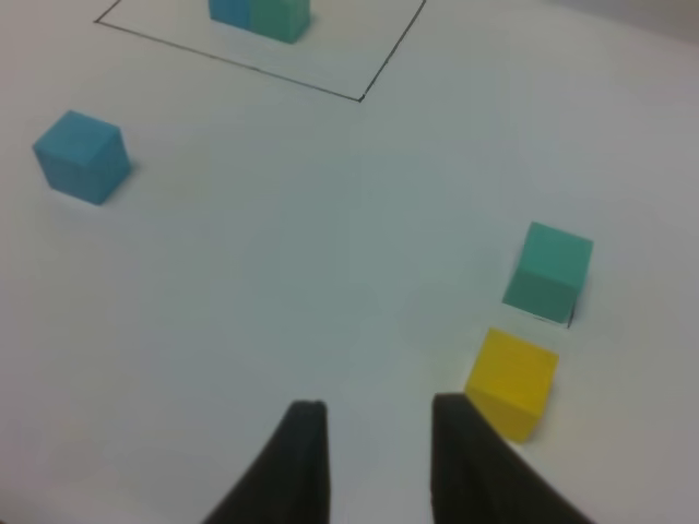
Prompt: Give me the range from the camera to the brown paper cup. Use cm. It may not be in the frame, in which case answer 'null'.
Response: null

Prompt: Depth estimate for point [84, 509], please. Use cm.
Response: Roughly 8.4 cm.

